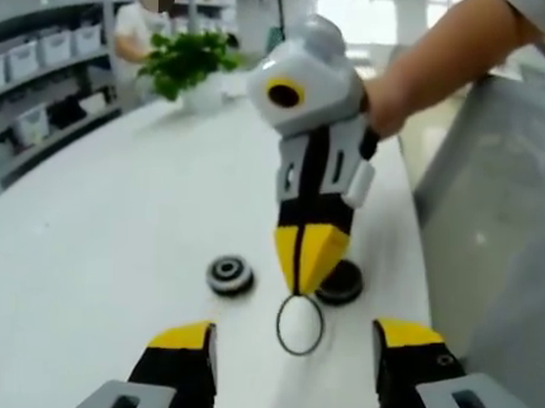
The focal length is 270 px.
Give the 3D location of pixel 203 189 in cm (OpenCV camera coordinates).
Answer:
(-10.5, -2.2, 40.1)

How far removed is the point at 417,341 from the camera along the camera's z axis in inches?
3.12

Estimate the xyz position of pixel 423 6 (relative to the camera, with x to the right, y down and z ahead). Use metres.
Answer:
(2.582, -3.457, 3.206)

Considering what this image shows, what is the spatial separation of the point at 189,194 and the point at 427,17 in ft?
16.932

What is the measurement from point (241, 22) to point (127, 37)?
354.6cm

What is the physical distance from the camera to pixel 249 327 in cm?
20.2

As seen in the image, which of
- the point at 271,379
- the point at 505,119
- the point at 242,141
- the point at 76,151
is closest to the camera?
the point at 271,379

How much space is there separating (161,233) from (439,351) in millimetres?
321

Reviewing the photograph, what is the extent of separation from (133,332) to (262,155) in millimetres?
362

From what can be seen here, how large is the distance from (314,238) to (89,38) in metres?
2.580

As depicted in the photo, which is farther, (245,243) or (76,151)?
(76,151)

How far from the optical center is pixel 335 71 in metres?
0.163

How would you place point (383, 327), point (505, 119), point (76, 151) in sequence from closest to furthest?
point (383, 327)
point (505, 119)
point (76, 151)

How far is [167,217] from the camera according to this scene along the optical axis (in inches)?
13.76

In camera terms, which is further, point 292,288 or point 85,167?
point 85,167

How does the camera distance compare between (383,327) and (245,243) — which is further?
(245,243)

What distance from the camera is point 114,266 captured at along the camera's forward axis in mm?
277

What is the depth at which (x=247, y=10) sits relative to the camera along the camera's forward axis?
383.0 cm

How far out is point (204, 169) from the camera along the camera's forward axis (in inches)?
18.29

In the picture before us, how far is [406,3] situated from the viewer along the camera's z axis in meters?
3.288

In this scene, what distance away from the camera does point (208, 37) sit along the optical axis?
73.3 cm

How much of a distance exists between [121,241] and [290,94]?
0.285m

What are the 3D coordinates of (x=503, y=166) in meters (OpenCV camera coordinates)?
(0.224, -0.035, 0.189)
